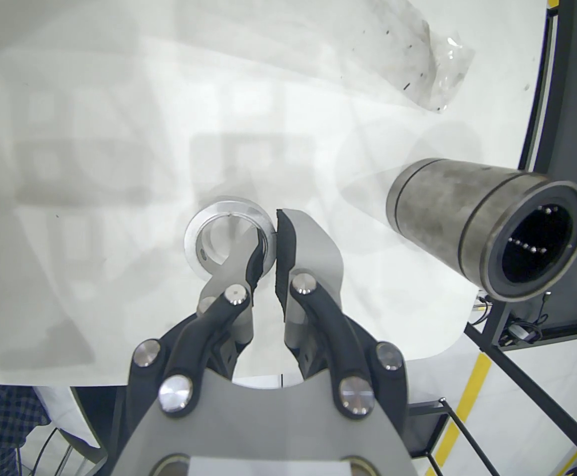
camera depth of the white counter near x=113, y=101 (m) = 0.107
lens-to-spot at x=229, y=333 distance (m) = 0.082
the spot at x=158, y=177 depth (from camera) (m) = 0.124
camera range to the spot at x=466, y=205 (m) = 0.095
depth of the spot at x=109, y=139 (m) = 0.113
